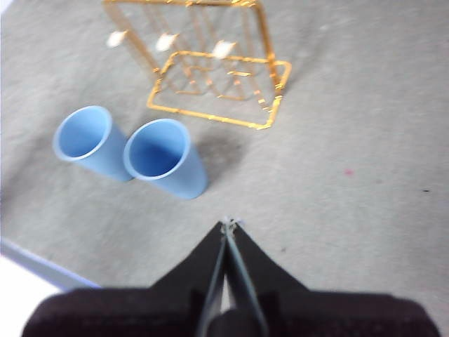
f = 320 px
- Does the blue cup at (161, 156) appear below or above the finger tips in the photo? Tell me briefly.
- In the photo, the blue cup at (161, 156) is above the finger tips.
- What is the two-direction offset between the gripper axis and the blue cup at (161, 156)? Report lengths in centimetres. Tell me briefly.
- Go 9.7 centimetres to the left and 7.5 centimetres down.
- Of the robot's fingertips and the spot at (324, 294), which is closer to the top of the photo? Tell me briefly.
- The robot's fingertips are closer to the top edge than the spot at (324, 294).
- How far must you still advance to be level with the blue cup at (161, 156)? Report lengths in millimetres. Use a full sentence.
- In the pointing direction, the distance still to close between the jaws and the blue cup at (161, 156) is 318 millimetres.
